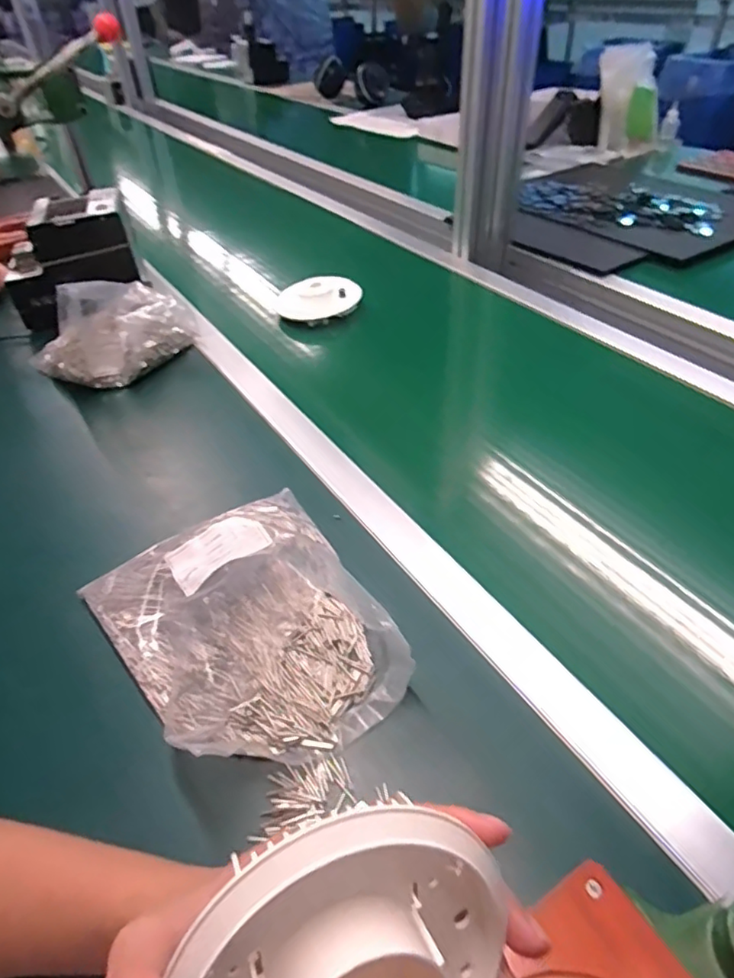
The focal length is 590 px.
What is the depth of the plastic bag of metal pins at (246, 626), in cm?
45.5
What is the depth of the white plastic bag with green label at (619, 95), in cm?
147.4
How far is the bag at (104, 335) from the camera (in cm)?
74.0
